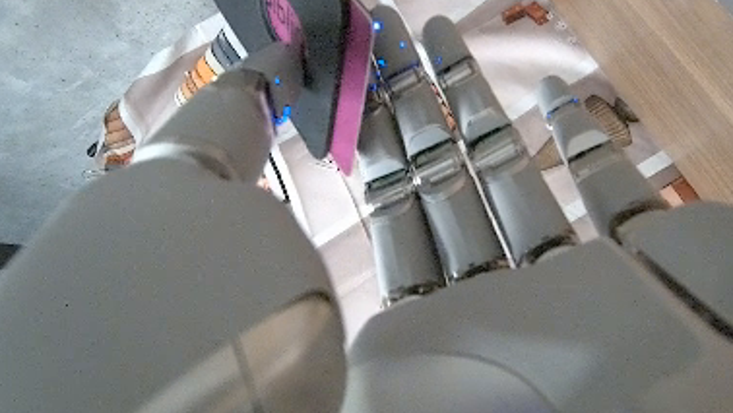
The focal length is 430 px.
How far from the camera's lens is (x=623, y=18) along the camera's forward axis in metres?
0.384

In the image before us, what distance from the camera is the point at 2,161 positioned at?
1172 mm

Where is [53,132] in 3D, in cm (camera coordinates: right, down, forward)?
(-75.3, -17.2, 115.1)

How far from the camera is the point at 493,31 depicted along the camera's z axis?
1.963 ft

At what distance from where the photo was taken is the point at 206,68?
0.882 m

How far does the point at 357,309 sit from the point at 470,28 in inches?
16.24

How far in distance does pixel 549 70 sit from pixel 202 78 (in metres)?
0.663

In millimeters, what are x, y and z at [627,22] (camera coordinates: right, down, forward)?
(256, -166, 381)

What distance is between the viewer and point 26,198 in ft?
4.317

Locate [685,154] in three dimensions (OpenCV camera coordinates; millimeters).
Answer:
(338, -50, 414)

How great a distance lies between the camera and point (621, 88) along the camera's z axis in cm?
48.2

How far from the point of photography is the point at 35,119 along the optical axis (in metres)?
1.099

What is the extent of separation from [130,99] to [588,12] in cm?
89.1

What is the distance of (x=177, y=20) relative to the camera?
1.002m

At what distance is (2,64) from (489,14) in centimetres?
97.8

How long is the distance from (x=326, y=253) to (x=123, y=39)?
704 mm

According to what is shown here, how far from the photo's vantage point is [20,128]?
1.107 m
